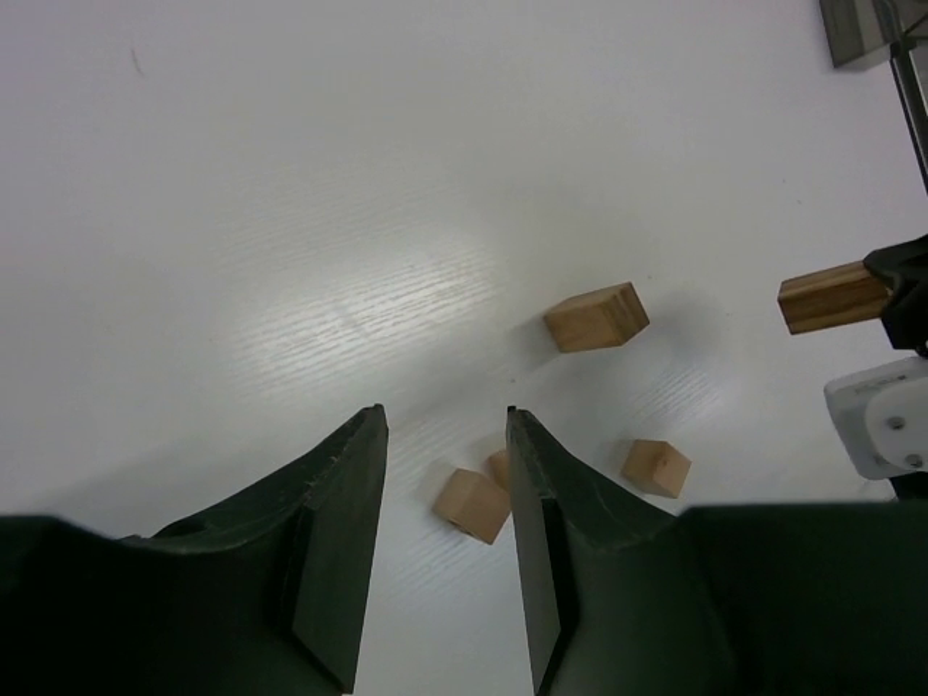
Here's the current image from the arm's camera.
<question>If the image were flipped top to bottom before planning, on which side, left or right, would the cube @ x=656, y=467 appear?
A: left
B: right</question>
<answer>B: right</answer>
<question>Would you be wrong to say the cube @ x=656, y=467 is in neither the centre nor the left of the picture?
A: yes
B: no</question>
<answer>B: no</answer>
